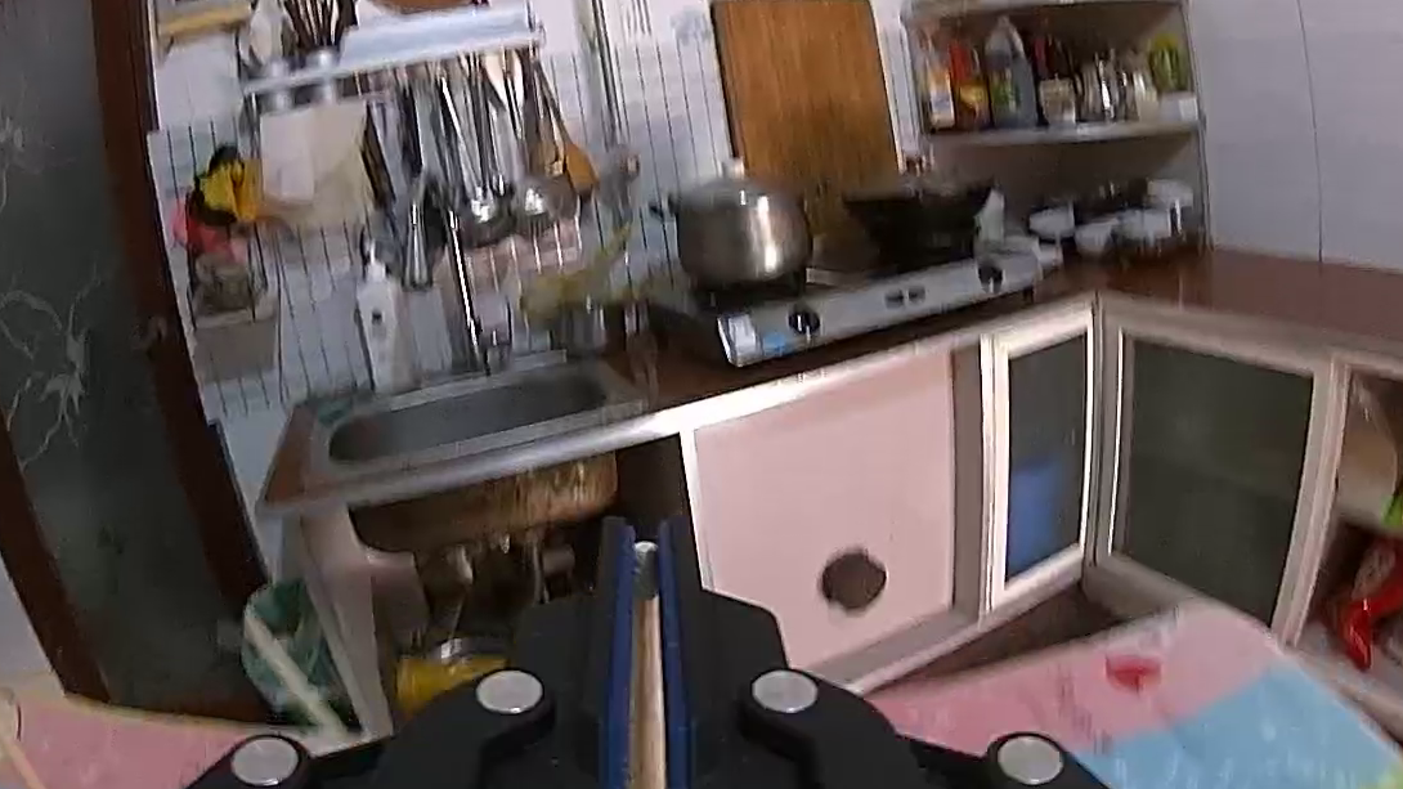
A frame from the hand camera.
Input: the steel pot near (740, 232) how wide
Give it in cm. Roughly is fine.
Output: 23 centimetres or so.
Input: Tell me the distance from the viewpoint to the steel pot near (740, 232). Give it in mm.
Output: The steel pot near (740, 232) sits about 1343 millimetres away.
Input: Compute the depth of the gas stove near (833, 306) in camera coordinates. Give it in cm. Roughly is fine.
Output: I'd say 129 centimetres.
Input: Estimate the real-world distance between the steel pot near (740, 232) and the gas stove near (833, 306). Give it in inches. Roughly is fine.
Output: ~8 inches
